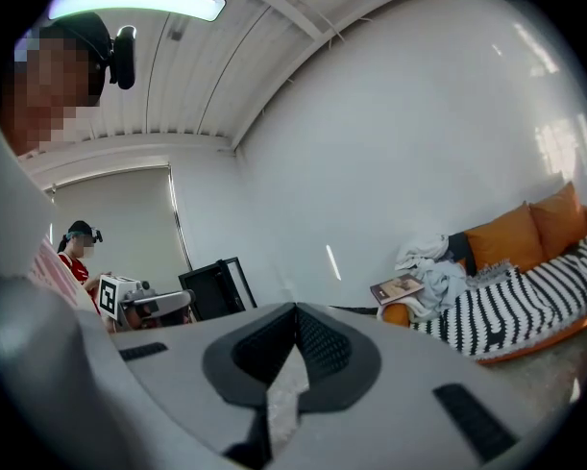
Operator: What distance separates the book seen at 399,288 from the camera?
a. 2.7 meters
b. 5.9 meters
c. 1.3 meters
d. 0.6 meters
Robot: d
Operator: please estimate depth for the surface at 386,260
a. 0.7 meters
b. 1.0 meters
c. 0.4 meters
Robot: b
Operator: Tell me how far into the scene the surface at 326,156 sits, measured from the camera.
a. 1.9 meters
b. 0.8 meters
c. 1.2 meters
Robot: c
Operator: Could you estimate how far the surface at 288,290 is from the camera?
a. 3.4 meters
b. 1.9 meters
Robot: b
